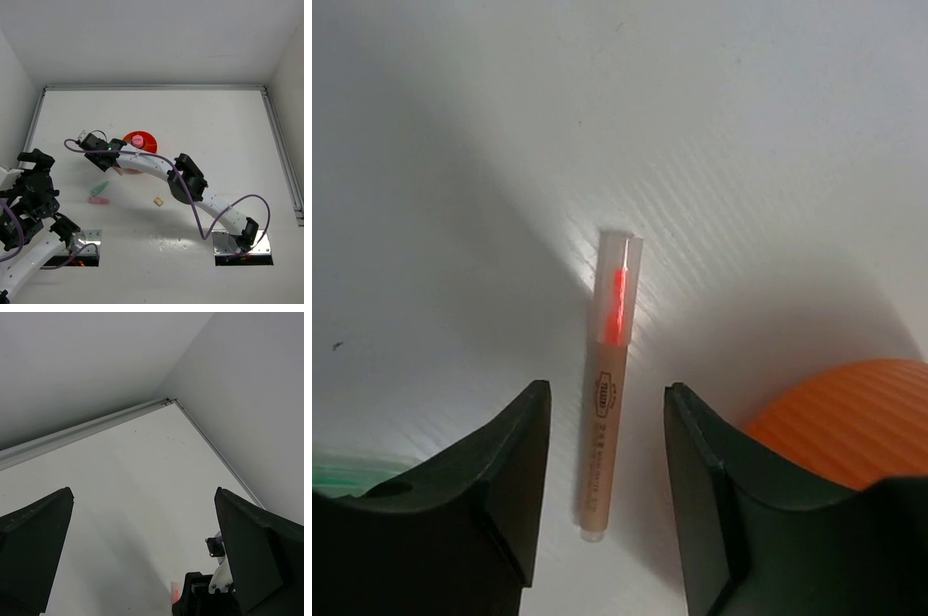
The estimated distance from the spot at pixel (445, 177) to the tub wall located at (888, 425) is 0.16 metres.
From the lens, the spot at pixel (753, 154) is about 0.19 metres away.
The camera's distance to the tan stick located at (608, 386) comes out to 0.19 metres.
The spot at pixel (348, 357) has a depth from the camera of 0.17 metres.
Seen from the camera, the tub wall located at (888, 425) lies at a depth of 0.15 metres.
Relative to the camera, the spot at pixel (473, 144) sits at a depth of 0.16 metres.
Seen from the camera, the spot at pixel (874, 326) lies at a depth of 0.22 metres.
